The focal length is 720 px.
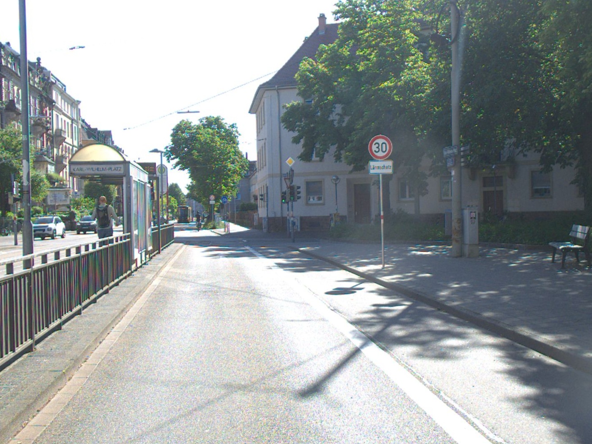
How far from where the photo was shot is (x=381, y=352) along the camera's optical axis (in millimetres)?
7744

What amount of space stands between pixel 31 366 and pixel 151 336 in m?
2.35

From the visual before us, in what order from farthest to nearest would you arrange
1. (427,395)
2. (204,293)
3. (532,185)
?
(532,185), (204,293), (427,395)

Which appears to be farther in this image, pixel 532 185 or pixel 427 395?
pixel 532 185

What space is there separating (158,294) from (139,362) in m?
6.41

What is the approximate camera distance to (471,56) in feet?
83.2

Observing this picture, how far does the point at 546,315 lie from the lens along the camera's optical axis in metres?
9.56

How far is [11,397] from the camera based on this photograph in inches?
219

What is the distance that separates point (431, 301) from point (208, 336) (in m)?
4.82

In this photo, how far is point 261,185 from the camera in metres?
59.9

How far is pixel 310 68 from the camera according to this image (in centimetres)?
4475

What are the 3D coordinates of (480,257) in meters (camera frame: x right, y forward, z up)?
(4.83, 19.03, -0.89)

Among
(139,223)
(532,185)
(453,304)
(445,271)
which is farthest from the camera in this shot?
(532,185)

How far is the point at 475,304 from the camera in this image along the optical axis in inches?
431

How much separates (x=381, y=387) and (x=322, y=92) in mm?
42737

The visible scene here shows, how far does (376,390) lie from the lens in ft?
20.6

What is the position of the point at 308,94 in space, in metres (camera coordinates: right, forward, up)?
(0.83, 48.21, 8.06)

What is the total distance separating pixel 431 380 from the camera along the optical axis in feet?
22.0

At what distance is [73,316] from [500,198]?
134ft

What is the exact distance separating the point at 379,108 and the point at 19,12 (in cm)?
2584

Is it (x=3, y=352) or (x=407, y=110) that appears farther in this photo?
(x=407, y=110)

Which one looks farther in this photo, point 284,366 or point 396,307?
point 396,307

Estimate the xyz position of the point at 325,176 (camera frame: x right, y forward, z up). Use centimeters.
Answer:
(214, 5255, 315)
